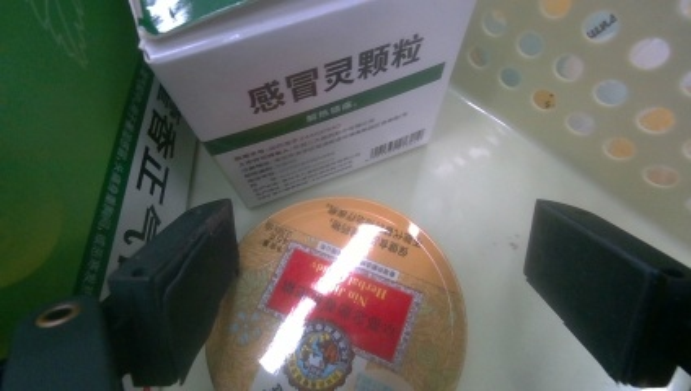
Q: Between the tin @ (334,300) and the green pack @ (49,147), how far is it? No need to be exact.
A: Straight line: 72 millimetres.
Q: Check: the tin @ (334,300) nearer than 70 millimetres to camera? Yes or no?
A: no
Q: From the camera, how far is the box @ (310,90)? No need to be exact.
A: That's 89 millimetres.
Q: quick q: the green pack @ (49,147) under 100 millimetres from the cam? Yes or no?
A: yes
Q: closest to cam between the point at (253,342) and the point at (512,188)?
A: That would be the point at (253,342).
